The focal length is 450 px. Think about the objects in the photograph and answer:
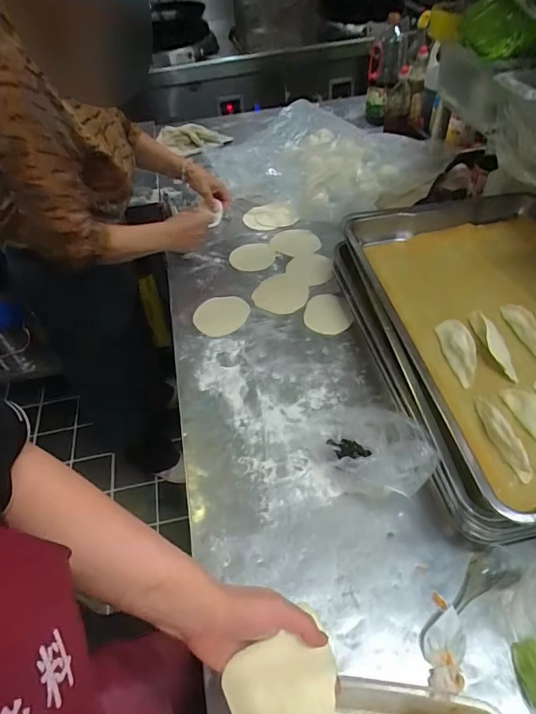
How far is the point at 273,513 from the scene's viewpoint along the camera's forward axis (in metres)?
0.617

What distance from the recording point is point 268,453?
2.218 ft

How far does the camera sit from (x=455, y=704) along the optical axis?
40.6 cm

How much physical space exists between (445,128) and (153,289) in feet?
3.132

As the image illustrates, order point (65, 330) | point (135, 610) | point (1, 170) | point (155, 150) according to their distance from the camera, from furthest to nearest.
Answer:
1. point (65, 330)
2. point (155, 150)
3. point (1, 170)
4. point (135, 610)

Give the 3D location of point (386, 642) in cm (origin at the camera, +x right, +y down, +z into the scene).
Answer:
(13.7, 33.0, 51.6)

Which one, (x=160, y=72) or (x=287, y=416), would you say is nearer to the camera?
(x=287, y=416)

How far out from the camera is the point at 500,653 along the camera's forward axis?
50.2cm

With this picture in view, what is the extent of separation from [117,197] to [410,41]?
1128mm

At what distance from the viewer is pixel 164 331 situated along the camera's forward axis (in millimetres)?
1605

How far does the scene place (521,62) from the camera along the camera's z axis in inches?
29.20

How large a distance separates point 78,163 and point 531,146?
31.33 inches

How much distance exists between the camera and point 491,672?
0.488 metres

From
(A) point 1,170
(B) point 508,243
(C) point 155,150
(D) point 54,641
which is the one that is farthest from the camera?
(C) point 155,150

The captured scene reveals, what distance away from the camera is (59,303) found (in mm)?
1426

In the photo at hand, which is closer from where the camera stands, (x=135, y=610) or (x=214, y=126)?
(x=135, y=610)

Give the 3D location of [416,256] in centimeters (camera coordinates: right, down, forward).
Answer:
(27.4, -18.5, 82.3)

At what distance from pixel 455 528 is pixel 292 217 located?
75.4cm

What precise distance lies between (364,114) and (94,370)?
4.095 ft

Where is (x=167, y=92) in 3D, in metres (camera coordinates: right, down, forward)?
(-0.476, -1.255, 2.114)

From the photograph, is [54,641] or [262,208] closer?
[54,641]

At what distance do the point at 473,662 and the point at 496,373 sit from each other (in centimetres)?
37.2

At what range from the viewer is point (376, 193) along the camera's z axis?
108.5cm
